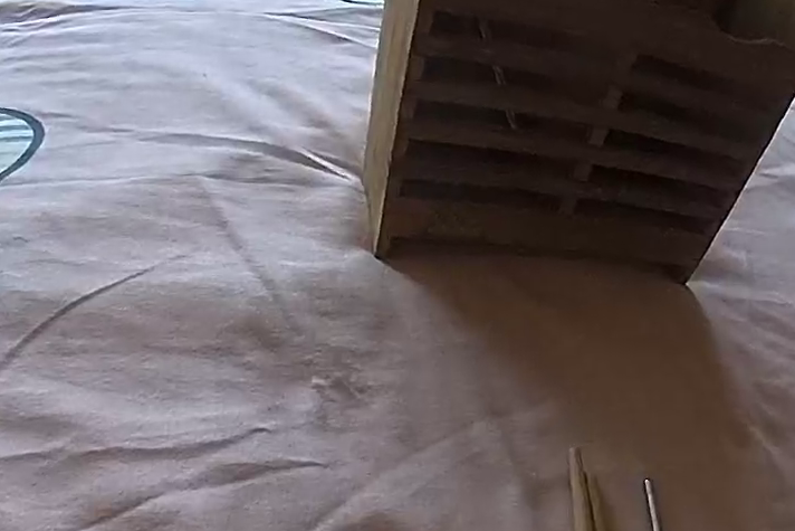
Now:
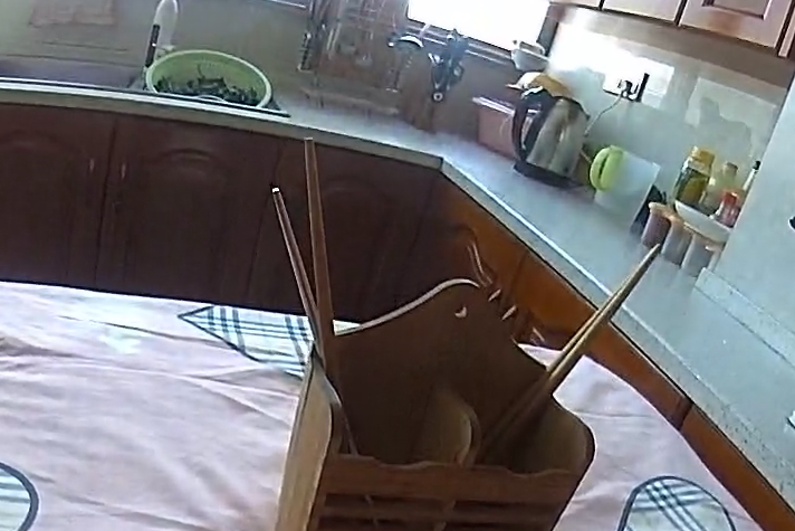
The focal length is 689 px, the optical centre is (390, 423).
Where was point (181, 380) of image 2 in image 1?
[255, 17]
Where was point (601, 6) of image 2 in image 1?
out of view
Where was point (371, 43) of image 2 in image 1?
out of view
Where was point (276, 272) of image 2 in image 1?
out of view
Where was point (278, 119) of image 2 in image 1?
out of view
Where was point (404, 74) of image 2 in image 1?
out of view
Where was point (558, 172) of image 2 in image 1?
out of view
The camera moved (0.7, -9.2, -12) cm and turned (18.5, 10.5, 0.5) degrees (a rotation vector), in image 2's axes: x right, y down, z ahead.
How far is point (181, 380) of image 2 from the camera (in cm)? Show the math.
Same point in image 1: (255, 17)
Lens distortion: too large to triangulate
Depth by eye ~ 53.6 cm
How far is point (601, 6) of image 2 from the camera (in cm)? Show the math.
Same point in image 1: out of view, so can't triangulate
Depth by eye ~ 136.2 cm
